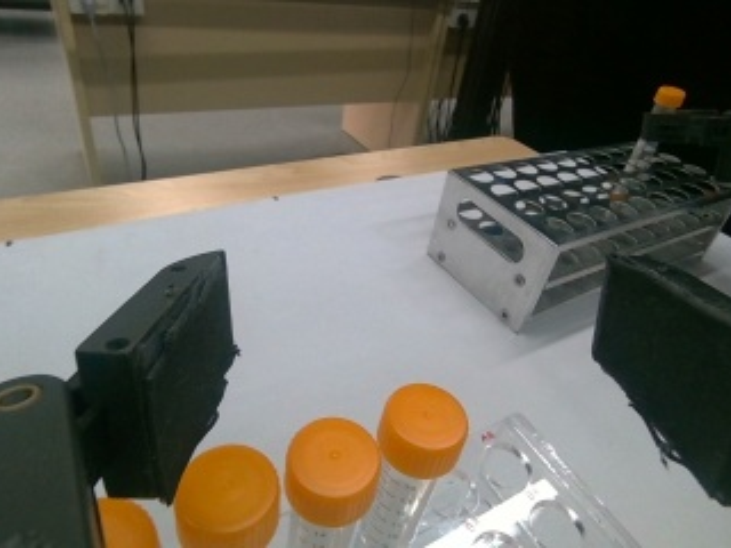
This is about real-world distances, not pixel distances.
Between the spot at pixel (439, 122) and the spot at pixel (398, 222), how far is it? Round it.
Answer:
64 in
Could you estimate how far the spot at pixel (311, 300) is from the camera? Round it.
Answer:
13 in
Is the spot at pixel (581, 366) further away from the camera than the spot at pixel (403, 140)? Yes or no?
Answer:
No
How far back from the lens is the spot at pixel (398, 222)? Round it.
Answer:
17 in
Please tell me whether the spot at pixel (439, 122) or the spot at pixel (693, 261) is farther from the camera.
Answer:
The spot at pixel (439, 122)
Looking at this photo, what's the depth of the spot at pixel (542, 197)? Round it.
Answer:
13 in
